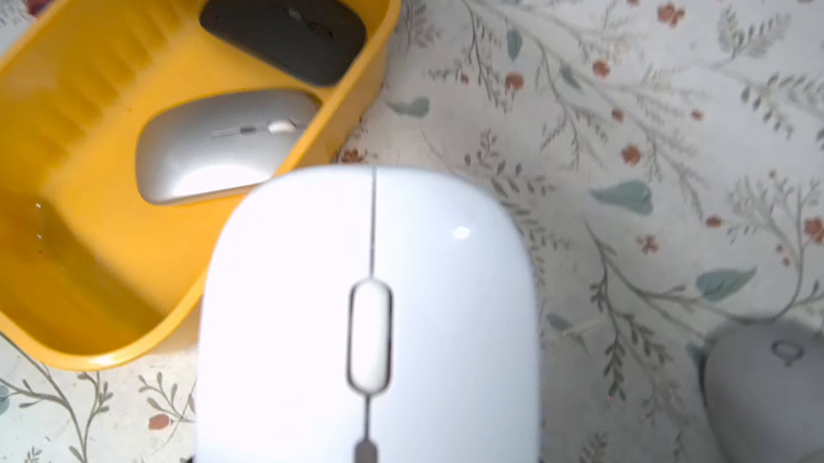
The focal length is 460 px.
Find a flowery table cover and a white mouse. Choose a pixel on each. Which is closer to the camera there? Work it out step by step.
Flowery table cover: pixel (708, 3), depth ≈ 29.0 cm
White mouse: pixel (371, 401), depth ≈ 6.8 cm
Compare the depths: 6.8 < 29.0
Answer: white mouse
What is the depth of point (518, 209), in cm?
25.6
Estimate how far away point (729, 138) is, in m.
0.260
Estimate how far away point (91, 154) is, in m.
0.282
